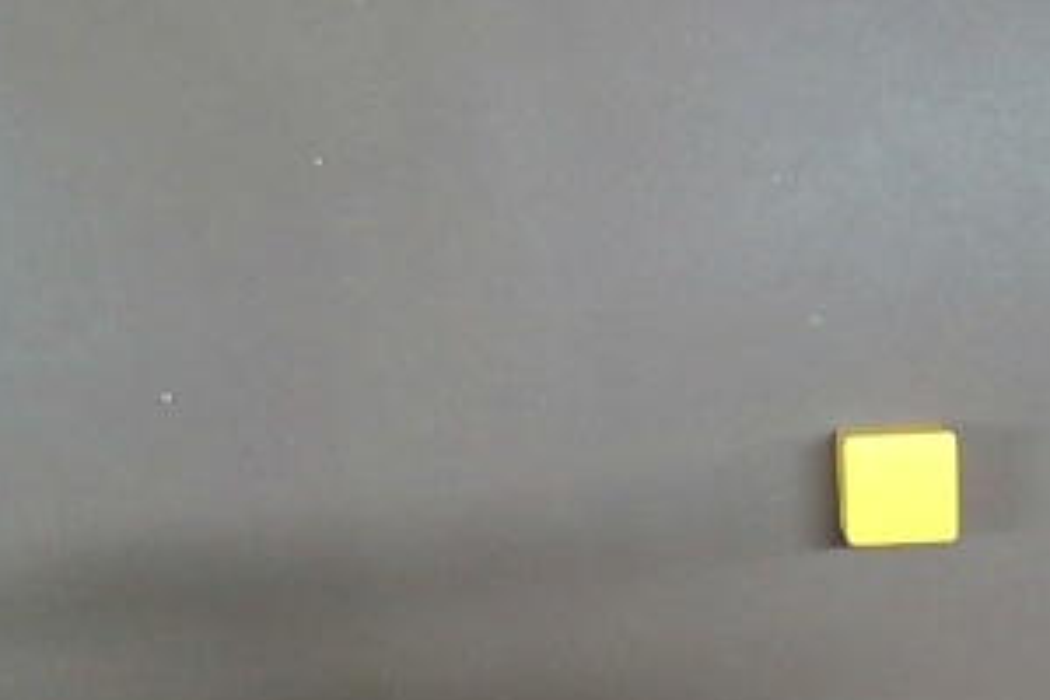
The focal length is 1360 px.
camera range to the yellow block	0.61 meters
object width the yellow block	0.05 meters
